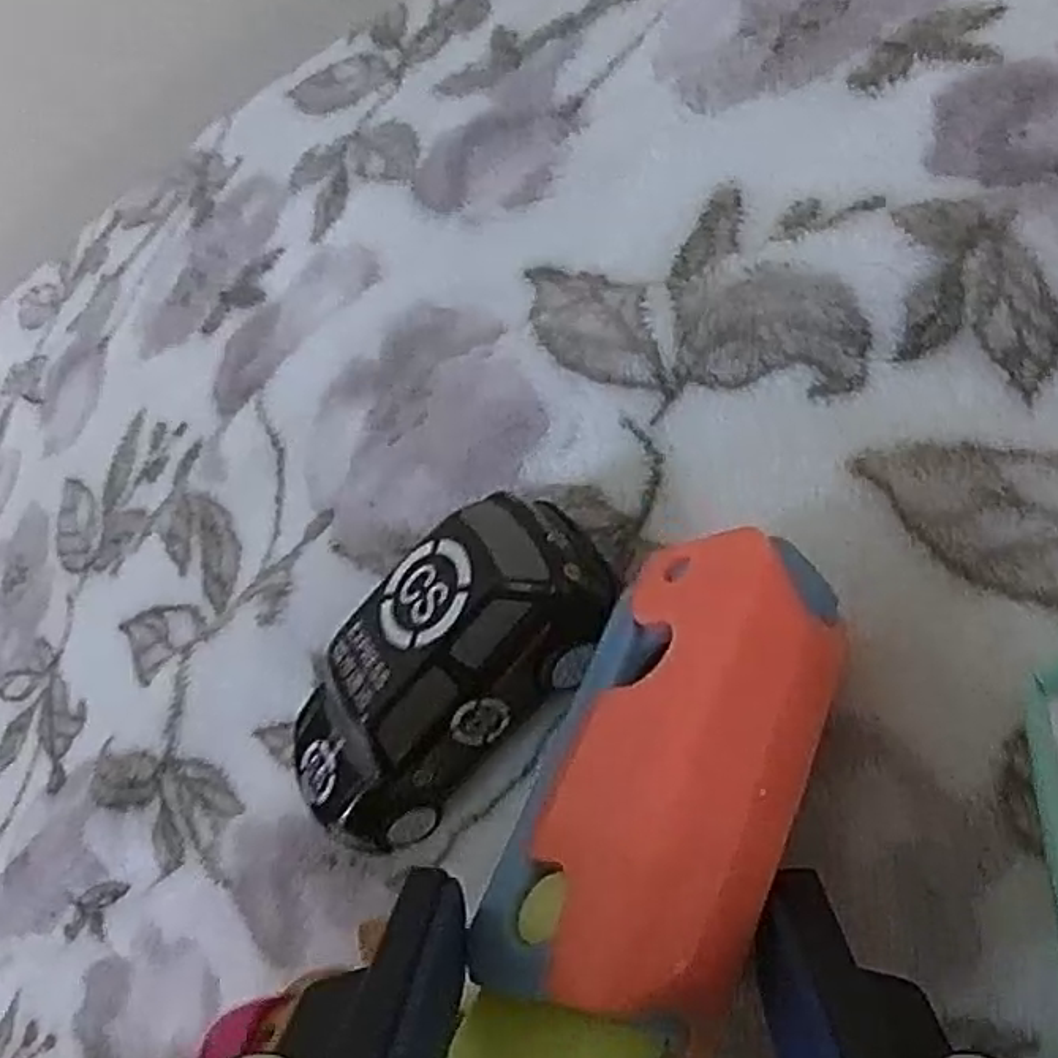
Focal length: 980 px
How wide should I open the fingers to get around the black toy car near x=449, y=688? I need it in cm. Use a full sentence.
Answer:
The black toy car near x=449, y=688 is roughly 3.4 cm across.
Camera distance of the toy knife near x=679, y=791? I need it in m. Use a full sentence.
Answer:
The toy knife near x=679, y=791 appears at a camera distance of 0.111 m.
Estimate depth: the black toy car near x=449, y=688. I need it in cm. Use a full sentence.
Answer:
The depth of the black toy car near x=449, y=688 is 15.6 cm.
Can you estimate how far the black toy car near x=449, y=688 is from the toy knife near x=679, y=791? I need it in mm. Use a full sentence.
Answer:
The direct distance between the toy knife near x=679, y=791 and the black toy car near x=449, y=688 works out to 57 mm.
